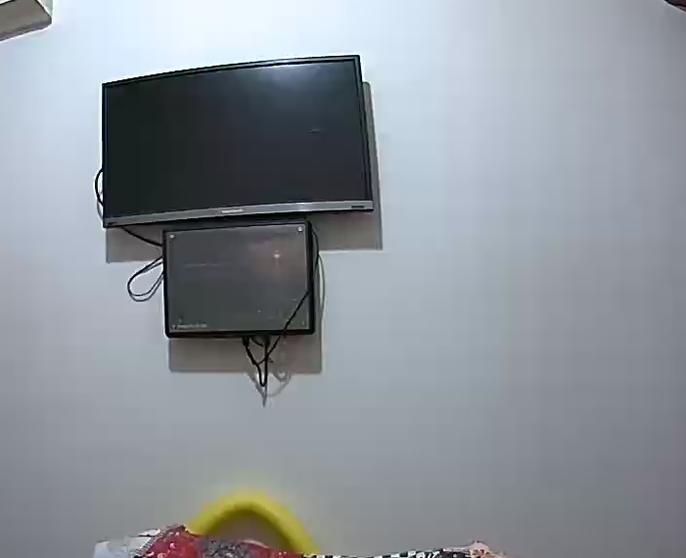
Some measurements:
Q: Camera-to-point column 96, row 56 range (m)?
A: 1.70 meters.
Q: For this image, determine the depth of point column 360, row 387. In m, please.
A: 1.60 meters.
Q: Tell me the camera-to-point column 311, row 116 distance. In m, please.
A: 1.59 meters.
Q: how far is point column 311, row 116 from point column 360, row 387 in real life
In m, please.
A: 0.73 meters.
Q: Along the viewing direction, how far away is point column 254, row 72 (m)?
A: 1.61 meters.
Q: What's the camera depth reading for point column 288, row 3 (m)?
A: 1.70 meters.
